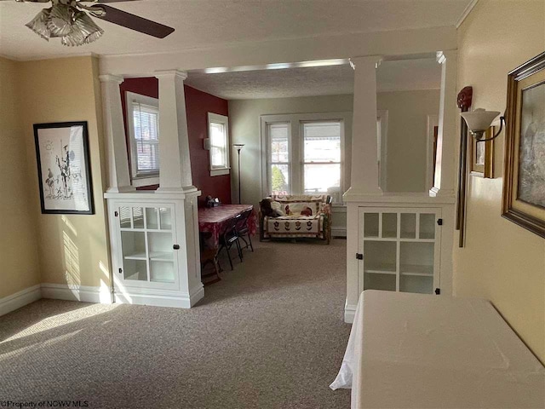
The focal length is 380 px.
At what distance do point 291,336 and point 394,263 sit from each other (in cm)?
108

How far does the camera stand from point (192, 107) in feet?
19.0

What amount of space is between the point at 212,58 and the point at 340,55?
1.13 metres

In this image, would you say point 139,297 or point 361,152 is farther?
point 139,297

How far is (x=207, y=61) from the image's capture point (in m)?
3.46

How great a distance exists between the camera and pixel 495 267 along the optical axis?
204 centimetres

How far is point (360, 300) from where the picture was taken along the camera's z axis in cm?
219

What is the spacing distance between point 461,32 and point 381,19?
2.00ft

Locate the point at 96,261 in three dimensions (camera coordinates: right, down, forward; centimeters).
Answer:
(-177, 57, 388)

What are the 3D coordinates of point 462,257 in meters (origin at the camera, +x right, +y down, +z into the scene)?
(1.38, 0.39, 2.80)

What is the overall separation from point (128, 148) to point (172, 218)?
47.5 inches

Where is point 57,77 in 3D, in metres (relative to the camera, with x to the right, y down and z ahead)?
(-2.06, -1.22, 3.69)

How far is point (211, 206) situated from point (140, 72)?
2.68 m

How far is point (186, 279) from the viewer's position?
3719 mm

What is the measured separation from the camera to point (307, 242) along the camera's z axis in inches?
255

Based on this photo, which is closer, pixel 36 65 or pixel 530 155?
pixel 530 155

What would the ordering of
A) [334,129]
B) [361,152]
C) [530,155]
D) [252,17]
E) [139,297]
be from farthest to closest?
1. [334,129]
2. [139,297]
3. [361,152]
4. [252,17]
5. [530,155]

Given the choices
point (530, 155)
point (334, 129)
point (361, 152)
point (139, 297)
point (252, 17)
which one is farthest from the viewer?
point (334, 129)

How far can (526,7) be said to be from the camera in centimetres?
165

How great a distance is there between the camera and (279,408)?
7.32 ft

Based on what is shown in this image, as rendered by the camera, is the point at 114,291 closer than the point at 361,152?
No

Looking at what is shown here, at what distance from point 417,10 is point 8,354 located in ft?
12.7

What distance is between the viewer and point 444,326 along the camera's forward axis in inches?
71.2
